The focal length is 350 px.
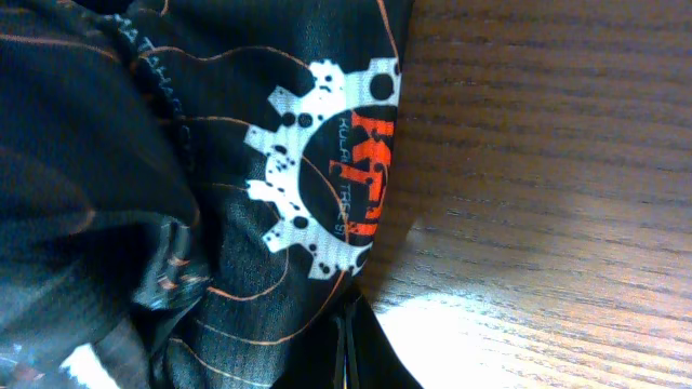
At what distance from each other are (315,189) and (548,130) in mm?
45

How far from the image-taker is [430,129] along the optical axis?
2.75 inches

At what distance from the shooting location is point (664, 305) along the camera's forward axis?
2.90 inches

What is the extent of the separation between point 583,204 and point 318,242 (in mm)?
53

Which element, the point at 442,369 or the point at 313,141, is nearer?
the point at 313,141

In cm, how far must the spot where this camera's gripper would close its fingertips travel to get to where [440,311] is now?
2.6

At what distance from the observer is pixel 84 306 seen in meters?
0.061

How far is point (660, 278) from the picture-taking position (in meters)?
0.071

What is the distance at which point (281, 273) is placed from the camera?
0.227 feet

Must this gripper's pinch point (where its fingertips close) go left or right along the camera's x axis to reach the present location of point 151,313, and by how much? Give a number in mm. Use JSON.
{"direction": "left", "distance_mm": 41}

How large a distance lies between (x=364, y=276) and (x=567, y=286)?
4.6 cm

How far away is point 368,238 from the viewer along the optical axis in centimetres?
6.9

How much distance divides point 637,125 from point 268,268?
72 mm

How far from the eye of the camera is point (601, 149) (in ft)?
0.209

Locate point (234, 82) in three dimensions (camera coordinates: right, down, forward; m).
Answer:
(-0.019, -0.020, 0.062)

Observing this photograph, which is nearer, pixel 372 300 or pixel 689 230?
pixel 689 230

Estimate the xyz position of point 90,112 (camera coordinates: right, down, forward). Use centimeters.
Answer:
(-4.2, -1.3, 5.8)

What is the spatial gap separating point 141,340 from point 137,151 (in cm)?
4.3

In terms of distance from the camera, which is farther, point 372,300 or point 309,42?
point 372,300

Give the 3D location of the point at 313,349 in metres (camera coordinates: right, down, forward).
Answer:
(-0.005, 0.029, 0.064)

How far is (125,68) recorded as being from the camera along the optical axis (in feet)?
0.204

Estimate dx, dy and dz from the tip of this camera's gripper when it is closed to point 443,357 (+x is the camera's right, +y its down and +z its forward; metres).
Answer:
(0.028, 0.010, 0.001)

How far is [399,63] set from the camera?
0.060 meters

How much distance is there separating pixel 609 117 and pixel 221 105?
6.9cm
